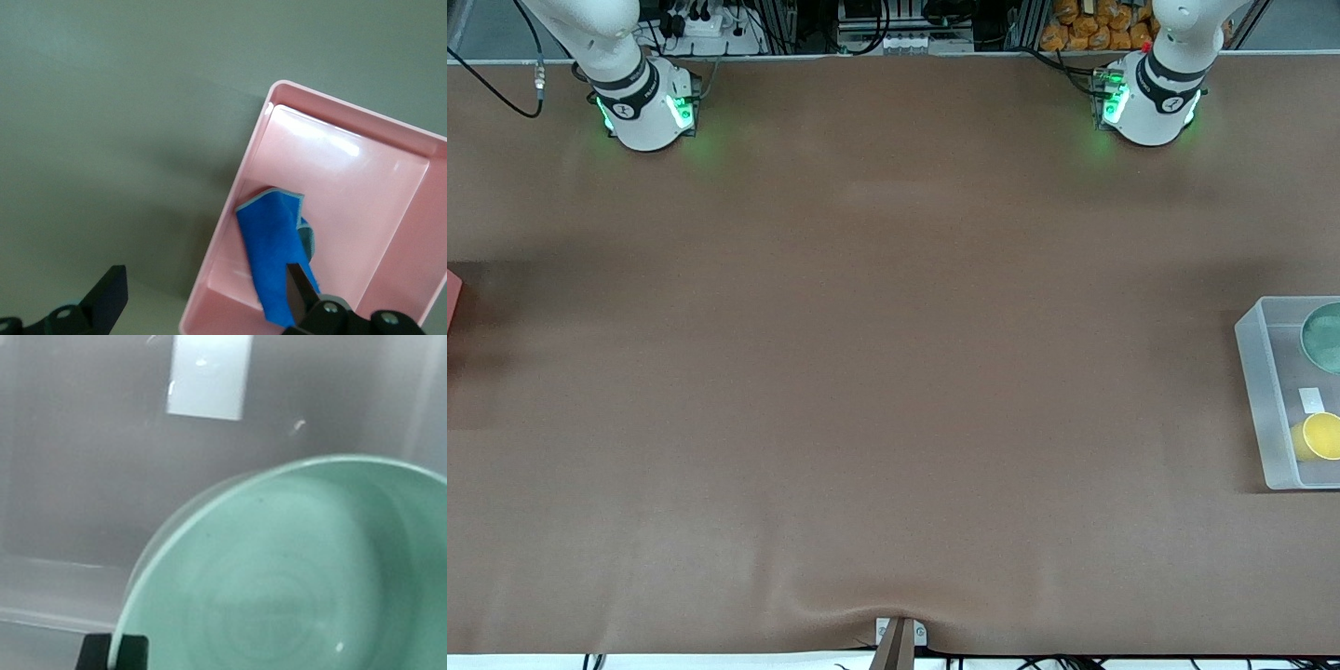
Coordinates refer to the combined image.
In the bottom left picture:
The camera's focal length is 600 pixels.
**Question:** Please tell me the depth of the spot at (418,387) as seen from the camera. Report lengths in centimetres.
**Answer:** Looks like 29.2 centimetres.

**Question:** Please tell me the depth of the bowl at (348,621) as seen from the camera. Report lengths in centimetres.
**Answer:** Looks like 20.5 centimetres.

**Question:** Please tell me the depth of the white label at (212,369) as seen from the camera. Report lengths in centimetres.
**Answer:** Looks like 28.1 centimetres.

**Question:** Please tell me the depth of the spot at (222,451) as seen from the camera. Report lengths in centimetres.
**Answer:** Looks like 29.3 centimetres.

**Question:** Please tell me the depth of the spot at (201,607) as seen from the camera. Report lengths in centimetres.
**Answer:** Looks like 19.5 centimetres.

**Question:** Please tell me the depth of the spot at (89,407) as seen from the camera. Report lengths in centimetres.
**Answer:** Looks like 28.1 centimetres.

